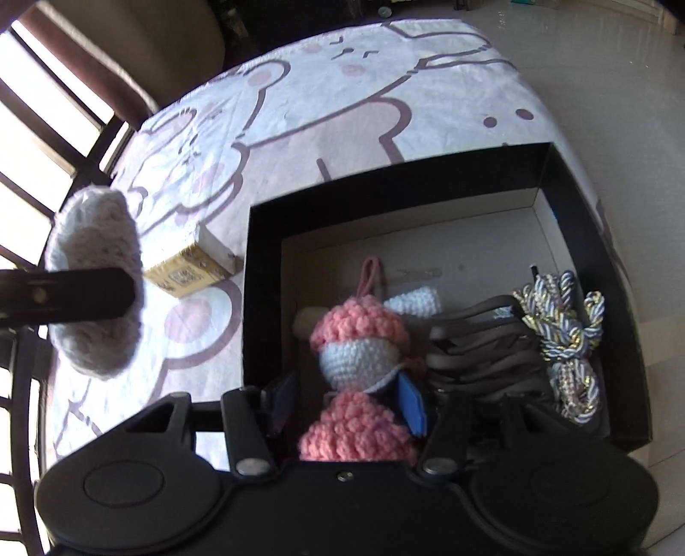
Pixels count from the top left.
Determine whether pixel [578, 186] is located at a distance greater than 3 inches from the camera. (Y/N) Y
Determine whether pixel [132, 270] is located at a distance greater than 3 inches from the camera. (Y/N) Y
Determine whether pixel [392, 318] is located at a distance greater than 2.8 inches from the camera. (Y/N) Y
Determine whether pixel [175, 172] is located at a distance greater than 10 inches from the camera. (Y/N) Y
